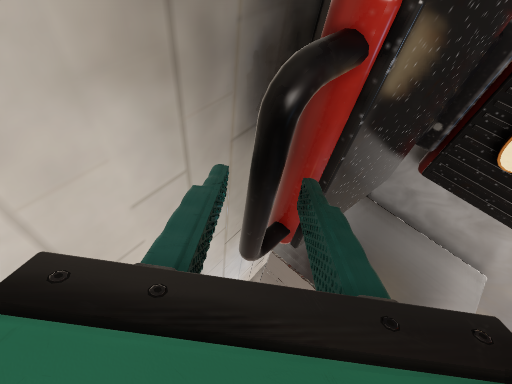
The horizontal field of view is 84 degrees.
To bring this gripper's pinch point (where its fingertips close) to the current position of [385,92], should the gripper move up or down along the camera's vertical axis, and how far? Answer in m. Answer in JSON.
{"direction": "up", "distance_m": 0.060}

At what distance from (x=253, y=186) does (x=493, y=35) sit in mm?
262

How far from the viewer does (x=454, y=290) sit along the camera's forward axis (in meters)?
0.498

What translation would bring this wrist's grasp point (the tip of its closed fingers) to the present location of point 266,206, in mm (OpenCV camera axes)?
(2, 15, -1)

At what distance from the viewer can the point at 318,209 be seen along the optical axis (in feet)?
0.513

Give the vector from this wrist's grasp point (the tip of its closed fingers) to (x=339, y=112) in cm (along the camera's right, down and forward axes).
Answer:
(5.1, -5.0, -1.5)

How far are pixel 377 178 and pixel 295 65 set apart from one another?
0.281m

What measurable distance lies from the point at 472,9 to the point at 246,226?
21.1 cm

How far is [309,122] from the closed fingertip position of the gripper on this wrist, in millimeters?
59

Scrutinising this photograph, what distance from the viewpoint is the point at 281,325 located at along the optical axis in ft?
0.216

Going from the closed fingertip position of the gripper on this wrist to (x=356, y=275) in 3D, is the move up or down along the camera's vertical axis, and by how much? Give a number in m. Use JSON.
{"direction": "down", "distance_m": 0.035}

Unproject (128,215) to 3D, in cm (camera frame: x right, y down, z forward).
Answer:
(-18.0, 3.3, 40.1)

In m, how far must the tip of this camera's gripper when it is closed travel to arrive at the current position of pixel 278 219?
0.120

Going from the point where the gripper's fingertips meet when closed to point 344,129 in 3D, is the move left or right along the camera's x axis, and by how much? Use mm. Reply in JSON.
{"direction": "right", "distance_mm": 58}

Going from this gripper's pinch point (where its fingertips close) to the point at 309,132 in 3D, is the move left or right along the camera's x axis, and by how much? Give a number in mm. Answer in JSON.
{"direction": "right", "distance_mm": 35}

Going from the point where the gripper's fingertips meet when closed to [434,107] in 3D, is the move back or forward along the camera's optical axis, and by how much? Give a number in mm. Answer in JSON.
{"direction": "forward", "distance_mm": 94}

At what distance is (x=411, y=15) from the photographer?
0.460 feet

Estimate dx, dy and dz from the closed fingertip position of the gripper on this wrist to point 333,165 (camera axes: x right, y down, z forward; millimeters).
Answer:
(57, -17, 22)

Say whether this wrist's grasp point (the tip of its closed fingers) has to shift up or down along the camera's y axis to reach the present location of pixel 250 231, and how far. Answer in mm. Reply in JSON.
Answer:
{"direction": "down", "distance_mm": 37}

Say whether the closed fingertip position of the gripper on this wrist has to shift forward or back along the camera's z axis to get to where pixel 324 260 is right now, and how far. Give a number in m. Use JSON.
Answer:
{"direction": "back", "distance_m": 0.083}
